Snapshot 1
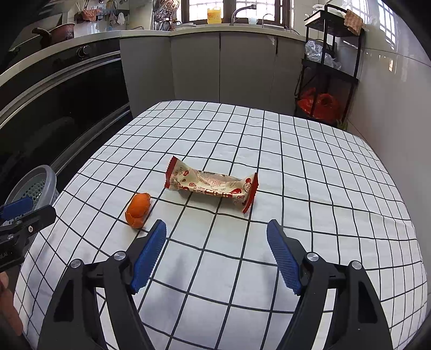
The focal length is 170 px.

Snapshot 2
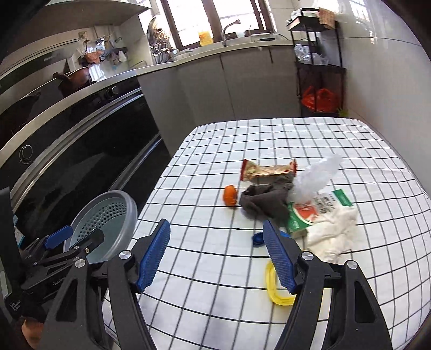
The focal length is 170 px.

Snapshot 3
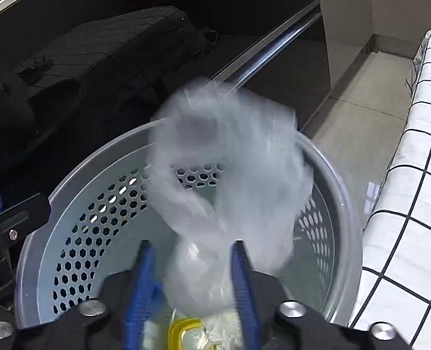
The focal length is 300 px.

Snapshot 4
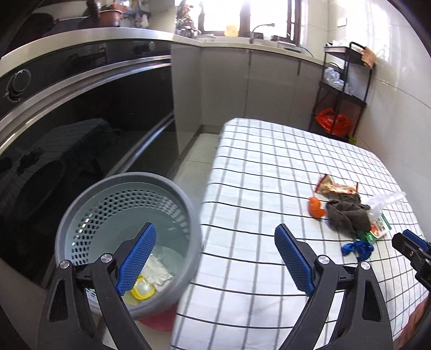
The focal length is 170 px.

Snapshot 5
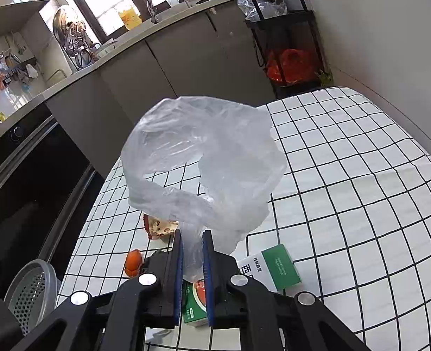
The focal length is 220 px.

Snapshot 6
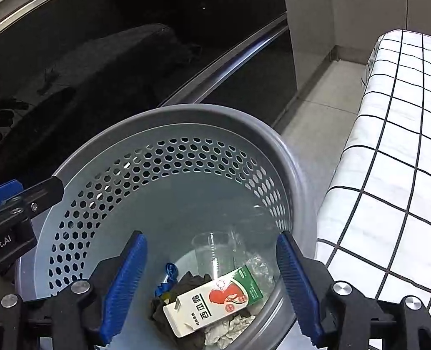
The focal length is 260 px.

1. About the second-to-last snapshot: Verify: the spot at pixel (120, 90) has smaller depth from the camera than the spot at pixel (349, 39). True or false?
False.
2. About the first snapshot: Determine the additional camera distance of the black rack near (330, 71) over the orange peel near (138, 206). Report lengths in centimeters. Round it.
28
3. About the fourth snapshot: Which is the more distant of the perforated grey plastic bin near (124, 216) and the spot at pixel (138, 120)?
spot at pixel (138, 120)
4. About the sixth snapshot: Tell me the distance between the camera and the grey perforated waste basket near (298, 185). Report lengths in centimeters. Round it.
16
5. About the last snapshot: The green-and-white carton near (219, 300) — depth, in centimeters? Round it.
29
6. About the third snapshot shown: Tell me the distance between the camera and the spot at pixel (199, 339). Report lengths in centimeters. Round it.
37
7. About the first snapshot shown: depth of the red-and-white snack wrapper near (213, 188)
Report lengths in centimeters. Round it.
20
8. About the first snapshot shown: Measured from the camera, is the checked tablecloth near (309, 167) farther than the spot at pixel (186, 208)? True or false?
True.
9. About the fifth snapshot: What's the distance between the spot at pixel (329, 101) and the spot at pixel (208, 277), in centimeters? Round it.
47
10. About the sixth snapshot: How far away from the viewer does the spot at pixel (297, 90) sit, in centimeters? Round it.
83
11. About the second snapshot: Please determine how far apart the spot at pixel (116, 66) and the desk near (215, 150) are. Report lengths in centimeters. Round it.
143
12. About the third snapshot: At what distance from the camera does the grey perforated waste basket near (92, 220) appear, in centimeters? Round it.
29
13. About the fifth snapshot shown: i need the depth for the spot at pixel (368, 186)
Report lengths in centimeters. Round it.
24
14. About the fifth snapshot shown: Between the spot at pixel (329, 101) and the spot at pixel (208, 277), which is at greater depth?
spot at pixel (329, 101)
